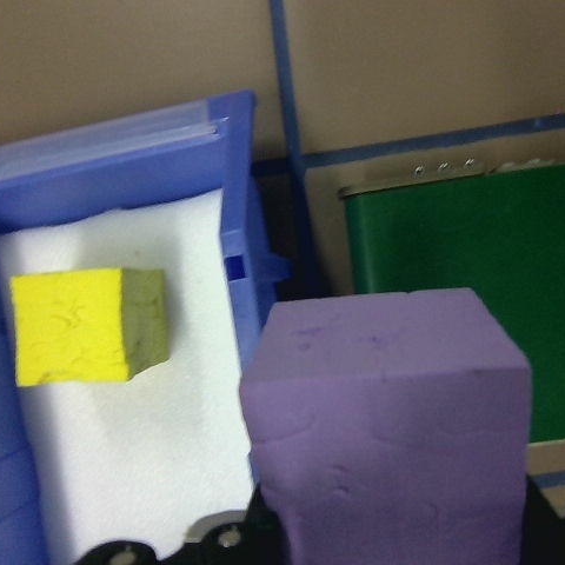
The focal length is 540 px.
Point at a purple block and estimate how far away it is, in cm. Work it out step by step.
Position in the image: (387, 400)
Endpoints: (247, 427), (529, 427)
Size in pixels = 529 - 247 = 282 px
Actual size ~ 5.5 cm
Depth = focal length * actual size / size in pixels = 540 * 5.5 / 282 = 10.5 cm
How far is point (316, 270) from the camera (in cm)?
37.4
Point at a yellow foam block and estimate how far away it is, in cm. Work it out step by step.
Position in the image: (92, 324)
Endpoints: (86, 269), (93, 380)
Size in pixels = sqrt((93 - 86)**2 + (380 - 269)**2) = 111 px
Actual size ~ 5.9 cm
Depth = focal length * actual size / size in pixels = 540 * 5.9 / 111 = 28.7 cm
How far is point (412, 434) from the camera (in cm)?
10.7
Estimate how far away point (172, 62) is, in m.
0.376
